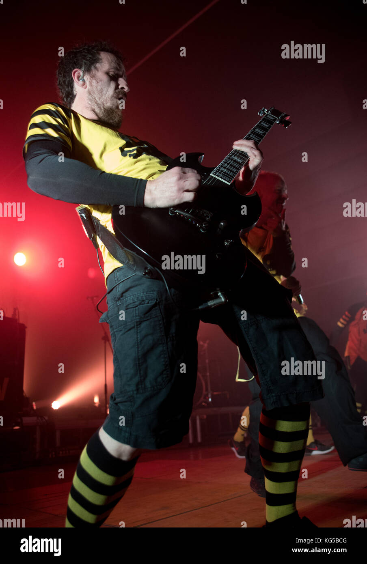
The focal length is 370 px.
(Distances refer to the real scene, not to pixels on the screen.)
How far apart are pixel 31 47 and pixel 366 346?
16.1ft

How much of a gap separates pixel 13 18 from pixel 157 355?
3.97 m

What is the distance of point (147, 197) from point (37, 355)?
7.79 meters

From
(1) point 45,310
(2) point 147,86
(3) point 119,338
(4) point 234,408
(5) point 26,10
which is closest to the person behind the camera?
(3) point 119,338

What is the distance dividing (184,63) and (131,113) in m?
0.93

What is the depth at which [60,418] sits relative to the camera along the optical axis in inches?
199

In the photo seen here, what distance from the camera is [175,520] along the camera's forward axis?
5.12ft

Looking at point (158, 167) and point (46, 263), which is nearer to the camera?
point (158, 167)

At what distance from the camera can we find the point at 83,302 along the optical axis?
28.5ft

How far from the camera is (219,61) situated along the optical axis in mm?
4059

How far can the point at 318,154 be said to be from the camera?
19.7 ft

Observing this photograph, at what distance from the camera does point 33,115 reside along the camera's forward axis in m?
1.18

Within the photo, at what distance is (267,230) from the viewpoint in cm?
229

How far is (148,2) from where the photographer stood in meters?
3.49

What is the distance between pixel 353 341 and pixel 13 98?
501cm

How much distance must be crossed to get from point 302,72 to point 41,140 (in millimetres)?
4327

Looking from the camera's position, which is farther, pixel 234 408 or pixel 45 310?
pixel 45 310

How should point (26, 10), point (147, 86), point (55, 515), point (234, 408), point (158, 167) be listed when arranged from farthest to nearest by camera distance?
point (234, 408)
point (147, 86)
point (26, 10)
point (55, 515)
point (158, 167)

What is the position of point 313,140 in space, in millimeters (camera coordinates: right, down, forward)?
(1997, -2178, 5715)

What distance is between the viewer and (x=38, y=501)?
7.27 ft

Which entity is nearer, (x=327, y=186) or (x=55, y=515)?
(x=55, y=515)

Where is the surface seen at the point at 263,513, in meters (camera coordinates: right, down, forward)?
(0.34, 0.98, 1.58)
